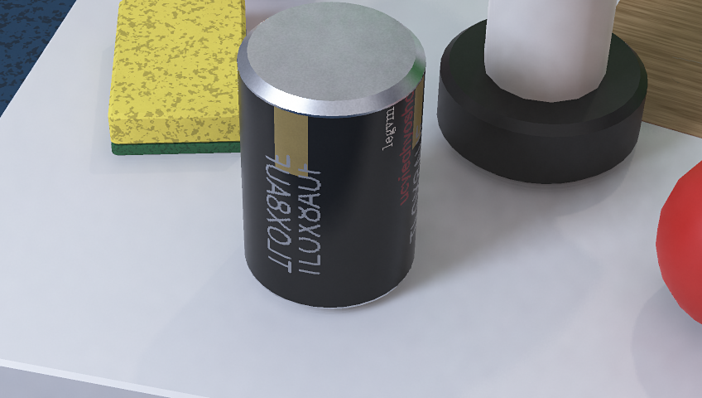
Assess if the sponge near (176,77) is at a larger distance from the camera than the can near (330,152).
yes

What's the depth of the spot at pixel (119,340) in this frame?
approximately 63.3 cm

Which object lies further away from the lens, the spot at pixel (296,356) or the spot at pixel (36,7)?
the spot at pixel (36,7)

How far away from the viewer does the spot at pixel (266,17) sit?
approximately 80.9 cm

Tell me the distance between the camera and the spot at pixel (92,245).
approximately 67.5 cm

